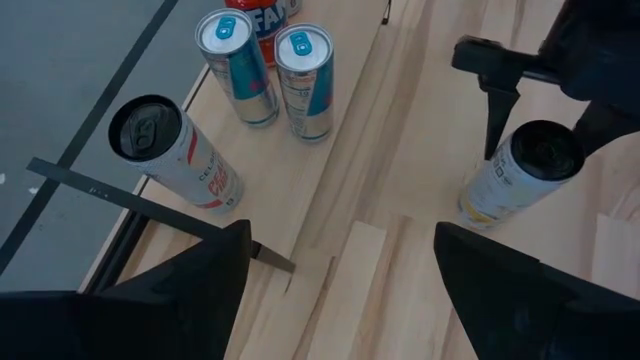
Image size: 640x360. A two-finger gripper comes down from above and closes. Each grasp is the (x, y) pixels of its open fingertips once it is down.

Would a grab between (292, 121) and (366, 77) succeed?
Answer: No

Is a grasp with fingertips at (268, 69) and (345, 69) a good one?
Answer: Yes

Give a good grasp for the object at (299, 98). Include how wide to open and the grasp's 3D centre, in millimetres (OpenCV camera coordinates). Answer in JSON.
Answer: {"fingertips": [[267, 75], [345, 64]], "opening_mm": 72, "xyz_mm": [-14, -105, 300]}

